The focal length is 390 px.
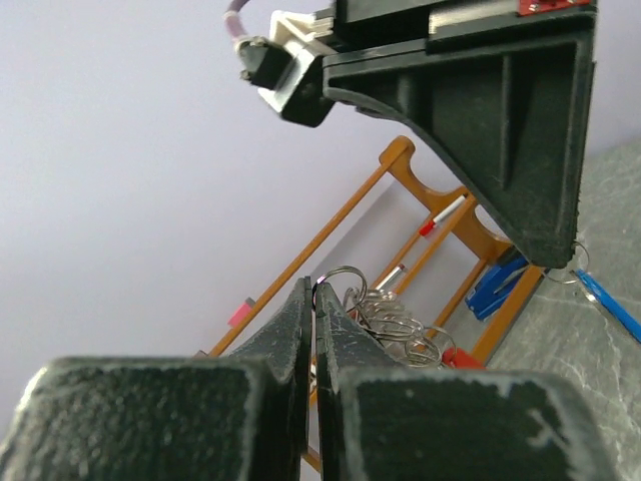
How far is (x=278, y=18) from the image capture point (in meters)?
0.192

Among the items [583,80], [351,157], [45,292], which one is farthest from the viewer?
[351,157]

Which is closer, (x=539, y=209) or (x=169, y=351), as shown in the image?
(x=539, y=209)

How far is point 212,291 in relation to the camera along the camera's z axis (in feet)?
2.179

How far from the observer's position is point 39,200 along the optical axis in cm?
63.5

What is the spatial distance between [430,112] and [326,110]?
92mm

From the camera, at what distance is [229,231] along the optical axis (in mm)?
686

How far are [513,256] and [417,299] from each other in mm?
206

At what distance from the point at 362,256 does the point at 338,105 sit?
0.976 feet

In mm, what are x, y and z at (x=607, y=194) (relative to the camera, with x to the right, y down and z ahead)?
(466, -78, 627)

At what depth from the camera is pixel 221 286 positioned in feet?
2.193

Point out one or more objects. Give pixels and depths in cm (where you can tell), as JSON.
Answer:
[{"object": "key", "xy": [601, 299], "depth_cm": 46.3}, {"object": "keyring", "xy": [386, 316]}]

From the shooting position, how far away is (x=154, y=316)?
63.8 centimetres

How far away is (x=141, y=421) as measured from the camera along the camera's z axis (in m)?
0.032

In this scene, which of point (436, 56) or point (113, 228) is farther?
point (113, 228)

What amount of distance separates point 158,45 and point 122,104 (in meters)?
0.130

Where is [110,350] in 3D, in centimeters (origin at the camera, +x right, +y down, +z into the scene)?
(-33.1, 16.9, 61.6)

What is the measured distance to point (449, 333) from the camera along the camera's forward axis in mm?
695
